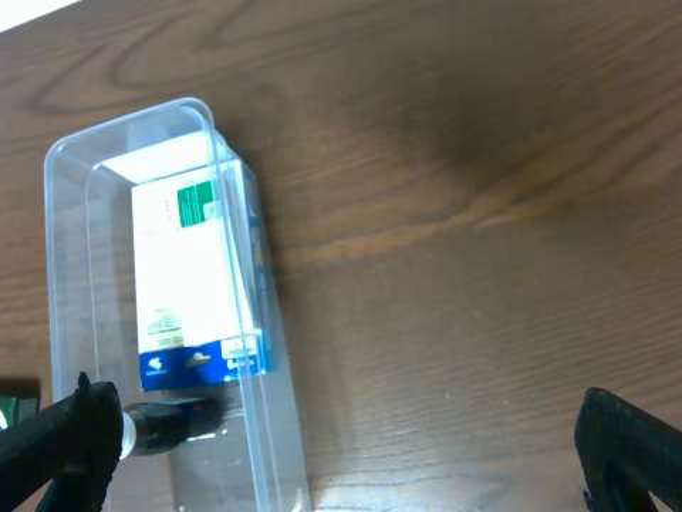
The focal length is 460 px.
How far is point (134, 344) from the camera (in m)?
0.380
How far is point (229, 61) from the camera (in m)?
0.428
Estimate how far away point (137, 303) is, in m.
0.361
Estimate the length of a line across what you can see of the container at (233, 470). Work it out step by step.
Real span: about 15.1 cm
Edge pixels: (52, 336), (276, 299)
Span in the image = sqrt((276 - 52)^2 + (336 - 299)^2) = 227 px
